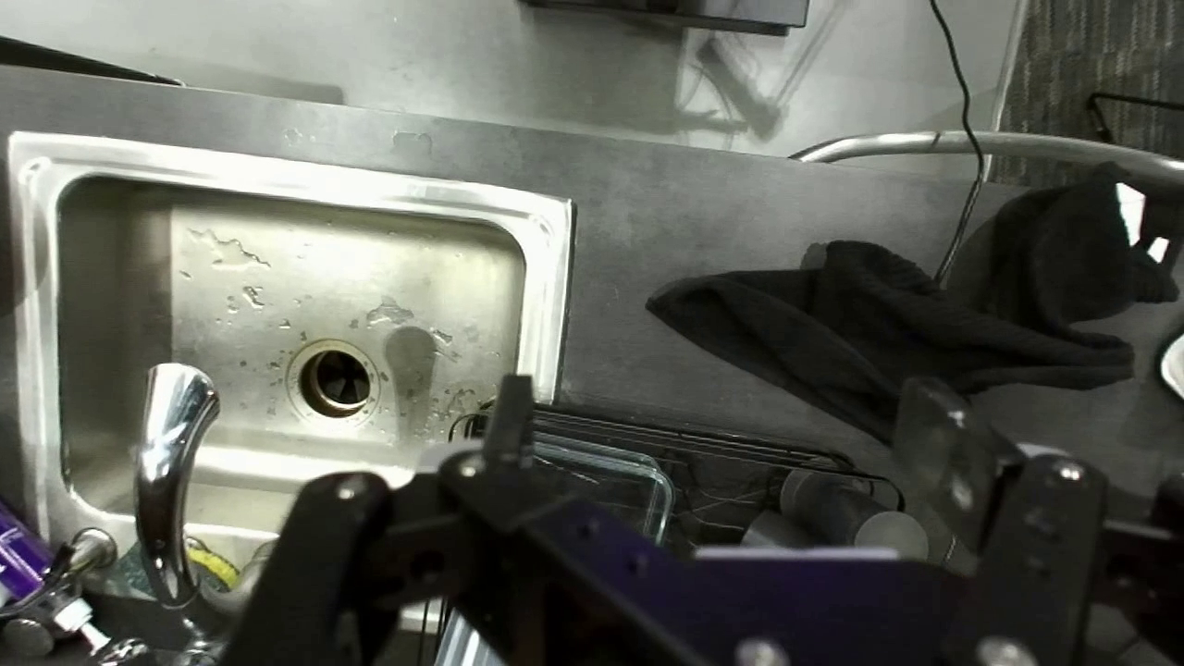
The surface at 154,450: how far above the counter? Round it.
18cm

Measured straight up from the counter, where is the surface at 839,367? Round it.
5cm

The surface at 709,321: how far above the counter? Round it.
2cm

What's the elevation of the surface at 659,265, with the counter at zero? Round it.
0cm

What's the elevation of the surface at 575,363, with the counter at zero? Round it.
0cm

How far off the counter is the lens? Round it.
67cm

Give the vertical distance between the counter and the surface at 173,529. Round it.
17cm

